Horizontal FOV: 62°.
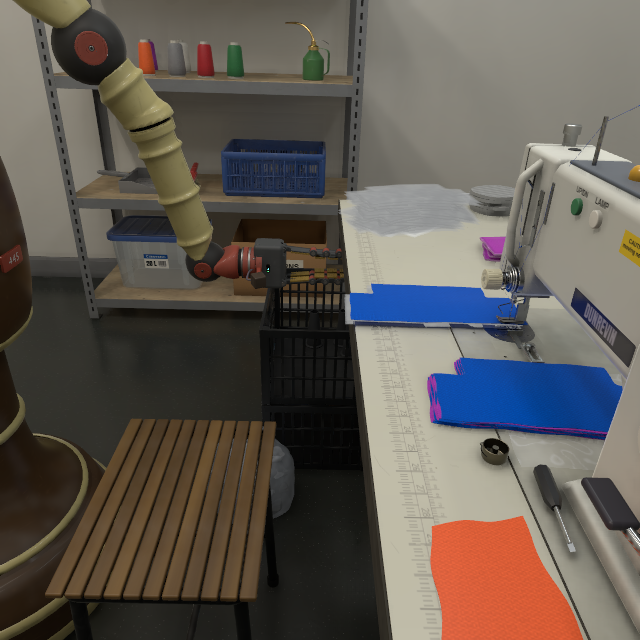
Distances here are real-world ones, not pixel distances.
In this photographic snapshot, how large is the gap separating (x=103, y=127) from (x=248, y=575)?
2180 millimetres

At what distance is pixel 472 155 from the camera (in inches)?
94.60

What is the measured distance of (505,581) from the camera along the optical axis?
373 millimetres

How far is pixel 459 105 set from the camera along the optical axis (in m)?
2.305

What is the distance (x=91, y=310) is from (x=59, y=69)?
1013 millimetres

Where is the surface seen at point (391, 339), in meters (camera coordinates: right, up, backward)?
(0.089, -0.024, -0.670)

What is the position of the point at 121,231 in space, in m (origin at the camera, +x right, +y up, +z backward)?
(-0.831, 0.370, -2.246)

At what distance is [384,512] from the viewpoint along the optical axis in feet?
1.396

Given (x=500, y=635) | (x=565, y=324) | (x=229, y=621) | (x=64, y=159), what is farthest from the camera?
(x=64, y=159)

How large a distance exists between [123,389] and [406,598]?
1.655 m

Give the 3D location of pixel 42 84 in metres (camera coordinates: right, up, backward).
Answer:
(-1.171, 0.994, -2.266)

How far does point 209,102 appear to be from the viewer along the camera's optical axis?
229.9 cm

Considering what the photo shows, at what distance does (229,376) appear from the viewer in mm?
1931

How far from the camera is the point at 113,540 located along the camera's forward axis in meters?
0.763

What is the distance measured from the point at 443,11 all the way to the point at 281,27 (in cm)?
65.1

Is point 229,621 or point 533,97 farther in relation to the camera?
point 533,97

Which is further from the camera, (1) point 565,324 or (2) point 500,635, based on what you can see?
(1) point 565,324

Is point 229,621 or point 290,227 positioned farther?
point 290,227

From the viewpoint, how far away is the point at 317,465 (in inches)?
59.77

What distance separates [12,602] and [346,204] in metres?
1.019

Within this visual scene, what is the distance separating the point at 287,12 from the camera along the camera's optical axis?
214.2 cm

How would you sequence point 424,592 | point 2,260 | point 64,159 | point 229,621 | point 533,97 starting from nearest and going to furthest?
1. point 424,592
2. point 2,260
3. point 229,621
4. point 64,159
5. point 533,97

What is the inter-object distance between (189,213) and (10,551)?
0.717 m
